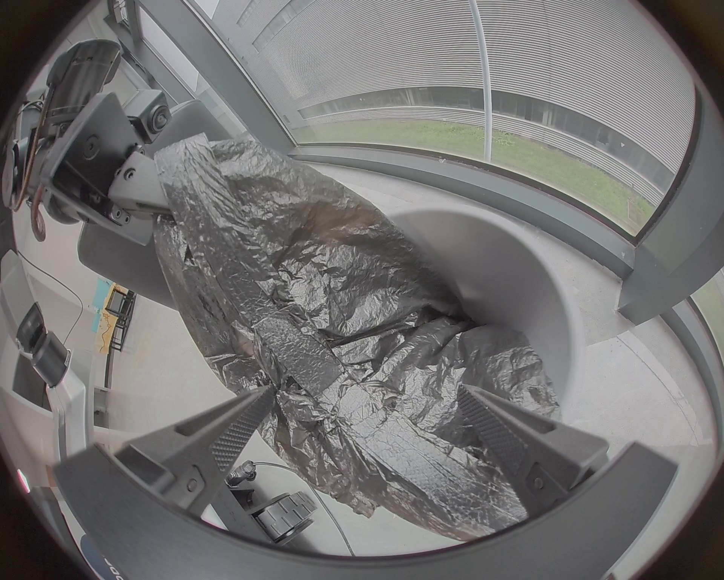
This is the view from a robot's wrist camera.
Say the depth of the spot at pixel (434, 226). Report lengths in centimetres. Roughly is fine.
17 cm
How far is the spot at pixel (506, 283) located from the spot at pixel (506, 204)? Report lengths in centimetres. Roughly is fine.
33 cm
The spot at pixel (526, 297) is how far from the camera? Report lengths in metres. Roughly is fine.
0.13 m
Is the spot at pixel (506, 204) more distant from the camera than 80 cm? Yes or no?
No
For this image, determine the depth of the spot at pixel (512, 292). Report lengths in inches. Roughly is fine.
6 in
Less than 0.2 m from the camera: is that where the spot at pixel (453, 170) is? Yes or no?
No
